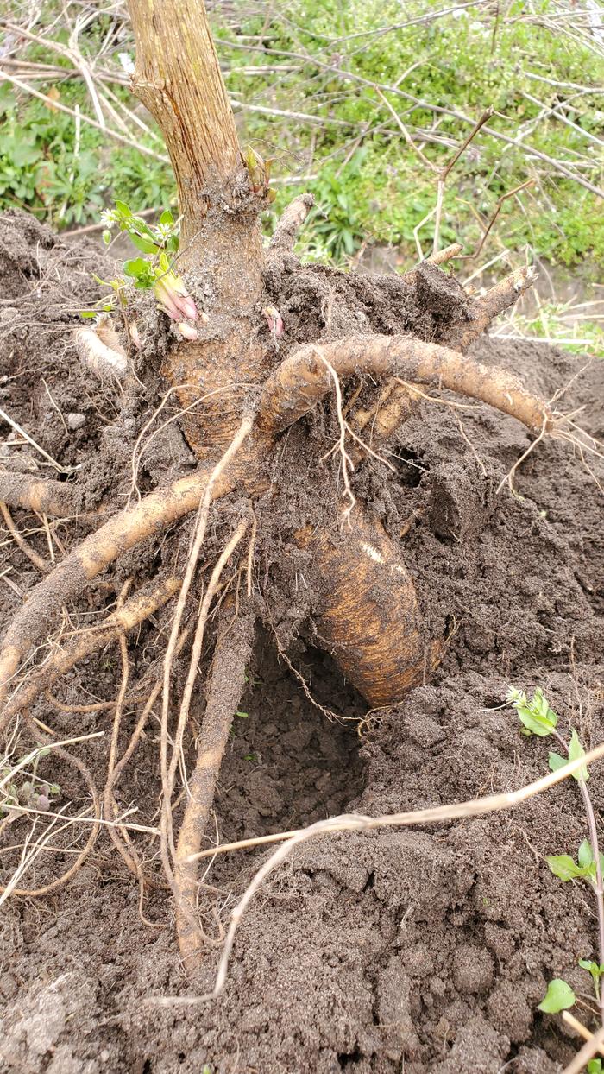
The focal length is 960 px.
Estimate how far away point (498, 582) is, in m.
0.86
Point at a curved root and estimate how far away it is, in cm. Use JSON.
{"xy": [207, 773], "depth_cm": 68.0}
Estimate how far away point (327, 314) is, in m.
0.69
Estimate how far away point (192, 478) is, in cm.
71.4
